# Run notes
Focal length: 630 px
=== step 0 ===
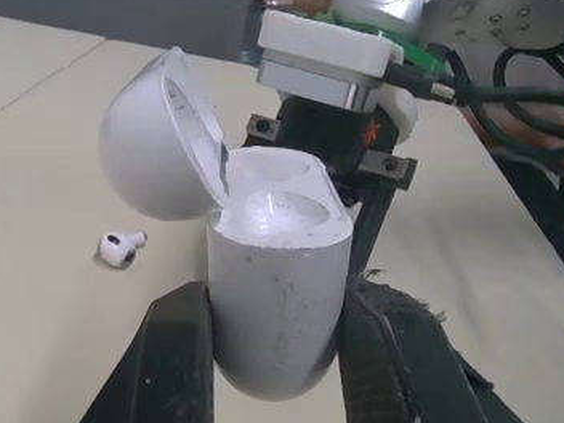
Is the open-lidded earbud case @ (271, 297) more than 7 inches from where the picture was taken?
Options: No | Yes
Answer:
No
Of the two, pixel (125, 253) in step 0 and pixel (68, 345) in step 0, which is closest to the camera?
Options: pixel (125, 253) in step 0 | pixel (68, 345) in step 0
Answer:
pixel (68, 345) in step 0
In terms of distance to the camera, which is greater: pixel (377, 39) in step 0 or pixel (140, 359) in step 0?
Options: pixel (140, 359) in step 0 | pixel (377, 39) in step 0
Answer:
pixel (377, 39) in step 0
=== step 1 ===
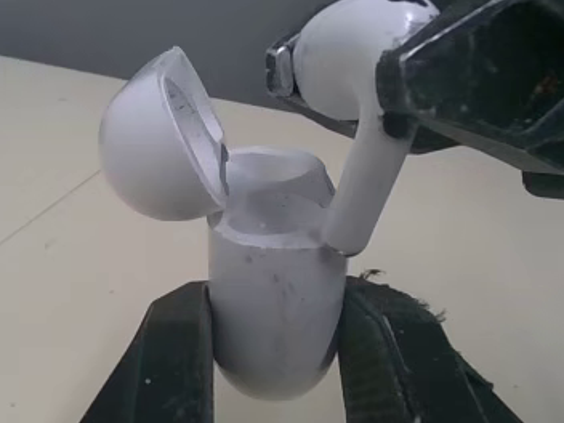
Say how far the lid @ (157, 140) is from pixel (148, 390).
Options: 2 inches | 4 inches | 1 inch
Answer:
1 inch
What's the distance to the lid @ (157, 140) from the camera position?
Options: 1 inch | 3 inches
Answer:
3 inches
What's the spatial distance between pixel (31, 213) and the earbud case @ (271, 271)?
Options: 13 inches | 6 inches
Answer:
13 inches
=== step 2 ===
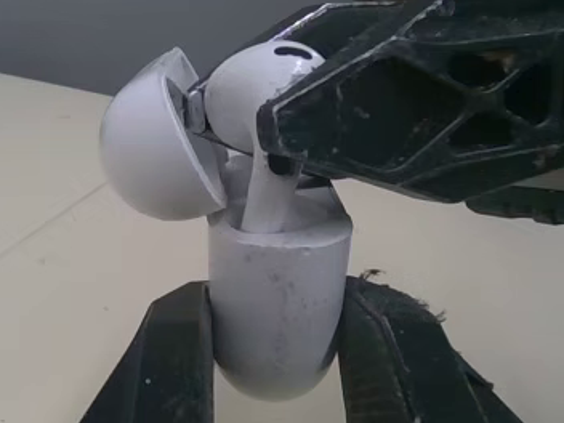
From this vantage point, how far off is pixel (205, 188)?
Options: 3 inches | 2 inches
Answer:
3 inches
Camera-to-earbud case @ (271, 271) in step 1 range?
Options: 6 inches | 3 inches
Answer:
3 inches
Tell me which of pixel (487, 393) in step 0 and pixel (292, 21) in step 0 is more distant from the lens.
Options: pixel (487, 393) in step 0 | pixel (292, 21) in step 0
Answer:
pixel (292, 21) in step 0
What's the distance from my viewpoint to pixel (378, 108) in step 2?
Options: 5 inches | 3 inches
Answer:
3 inches
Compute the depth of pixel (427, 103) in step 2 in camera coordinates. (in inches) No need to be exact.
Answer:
3 inches
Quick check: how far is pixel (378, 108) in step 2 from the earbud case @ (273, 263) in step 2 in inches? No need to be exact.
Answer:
1 inch
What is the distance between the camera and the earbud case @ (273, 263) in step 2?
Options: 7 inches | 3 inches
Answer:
3 inches
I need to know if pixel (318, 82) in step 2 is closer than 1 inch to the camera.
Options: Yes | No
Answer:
No
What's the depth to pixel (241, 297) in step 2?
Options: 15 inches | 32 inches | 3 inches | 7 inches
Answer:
3 inches
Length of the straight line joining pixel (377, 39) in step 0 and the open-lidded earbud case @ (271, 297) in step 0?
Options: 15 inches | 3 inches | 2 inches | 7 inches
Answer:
7 inches
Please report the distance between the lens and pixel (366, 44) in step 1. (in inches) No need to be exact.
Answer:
3 inches
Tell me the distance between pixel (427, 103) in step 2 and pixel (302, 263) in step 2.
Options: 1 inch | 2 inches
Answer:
1 inch
